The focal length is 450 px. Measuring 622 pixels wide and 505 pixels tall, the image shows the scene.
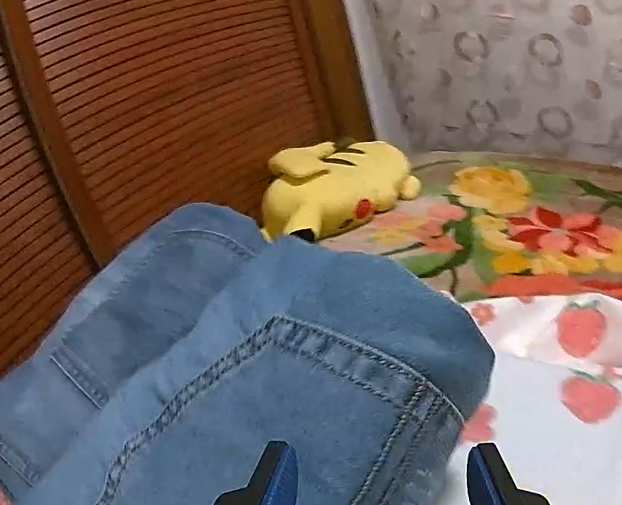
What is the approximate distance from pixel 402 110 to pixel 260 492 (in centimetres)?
210.7

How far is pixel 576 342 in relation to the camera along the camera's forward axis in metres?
0.485

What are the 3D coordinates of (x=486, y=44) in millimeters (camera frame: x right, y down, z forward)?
(645, -855, 1610)

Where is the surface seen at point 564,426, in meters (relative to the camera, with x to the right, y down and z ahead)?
(0.122, 0.081, 0.189)

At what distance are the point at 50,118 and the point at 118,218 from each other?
225 millimetres

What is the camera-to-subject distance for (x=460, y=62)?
5.662 ft

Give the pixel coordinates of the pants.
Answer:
[254,395]

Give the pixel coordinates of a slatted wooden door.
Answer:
(18, 58)

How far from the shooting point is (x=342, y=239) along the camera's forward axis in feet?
2.975

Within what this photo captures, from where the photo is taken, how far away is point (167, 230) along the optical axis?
0.368m

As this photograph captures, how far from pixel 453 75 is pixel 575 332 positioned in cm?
155.9

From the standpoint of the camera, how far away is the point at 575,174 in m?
0.990

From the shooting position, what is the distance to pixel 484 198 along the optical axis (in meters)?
0.977

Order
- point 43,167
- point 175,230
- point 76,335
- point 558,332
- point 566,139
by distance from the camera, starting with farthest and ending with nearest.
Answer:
point 566,139, point 43,167, point 558,332, point 175,230, point 76,335

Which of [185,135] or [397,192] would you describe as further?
[397,192]

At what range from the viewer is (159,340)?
0.275m

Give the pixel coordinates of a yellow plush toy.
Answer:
(333, 191)

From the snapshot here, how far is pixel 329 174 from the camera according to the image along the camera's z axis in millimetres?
947

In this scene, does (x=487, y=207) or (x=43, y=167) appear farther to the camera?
(x=487, y=207)

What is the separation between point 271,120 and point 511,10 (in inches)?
44.23
